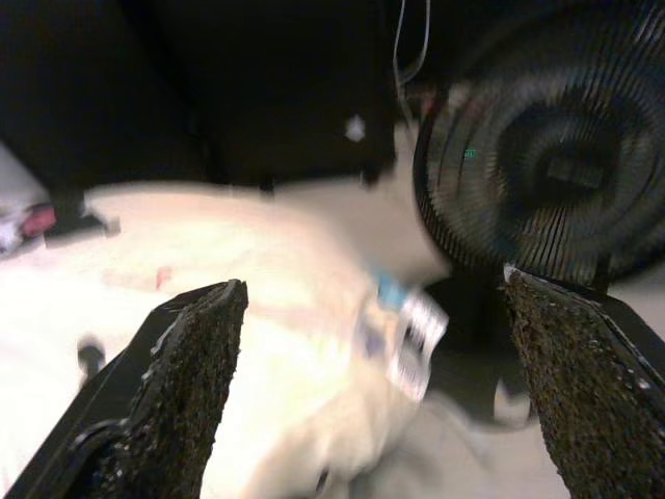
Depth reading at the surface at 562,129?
42.7 cm
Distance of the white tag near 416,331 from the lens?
36.9 cm
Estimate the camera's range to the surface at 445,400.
76.4 cm
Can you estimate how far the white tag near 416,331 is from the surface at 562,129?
25.8 cm
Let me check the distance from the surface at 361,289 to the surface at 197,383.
33.9 cm
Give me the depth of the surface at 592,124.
42.1 cm
